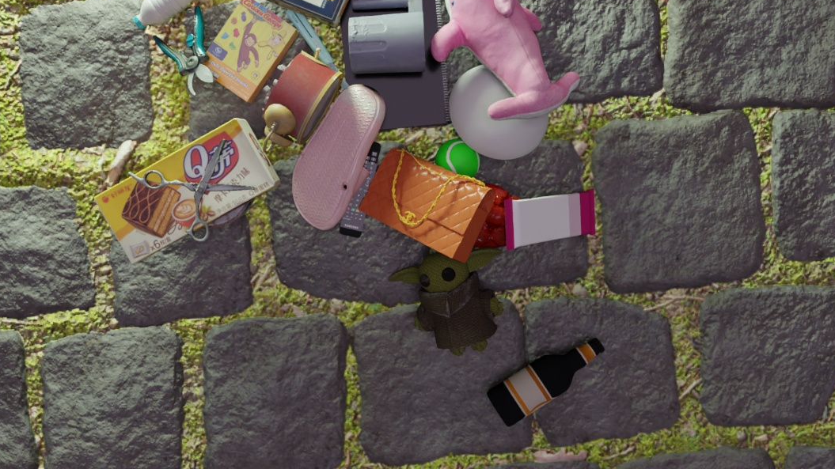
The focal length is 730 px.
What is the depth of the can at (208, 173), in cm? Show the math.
Edge pixels: (223, 139), (222, 225)
Real size across the line of sight ~ 12.7 cm
Size in the image = sqrt((223 - 222)**2 + (225 - 139)**2) = 86 px
Distance = focal length * real size / size in the image = 730 * 12.7 / 86 = 107.8 cm
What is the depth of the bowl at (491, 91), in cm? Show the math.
Edge pixels: (452, 87), (535, 149)
Real size across the line of sight ~ 14.7 cm
Size in the image = sqrt((535 - 452)**2 + (149 - 87)**2) = 104 px
Distance = focal length * real size / size in the image = 730 * 14.7 / 104 = 103.2 cm
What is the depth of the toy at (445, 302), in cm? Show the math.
Edge pixels: (390, 277), (494, 332)
Real size across the line of sight ~ 17.1 cm
Size in the image = sqrt((494 - 390)**2 + (332 - 277)**2) = 118 px
Distance = focal length * real size / size in the image = 730 * 17.1 / 118 = 105.8 cm
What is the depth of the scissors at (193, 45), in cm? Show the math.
Edge pixels: (155, 35), (195, 94)
Real size across the line of sight ~ 10.3 cm
Size in the image = sqrt((195 - 155)**2 + (94 - 35)**2) = 71 px
Distance = focal length * real size / size in the image = 730 * 10.3 / 71 = 105.9 cm
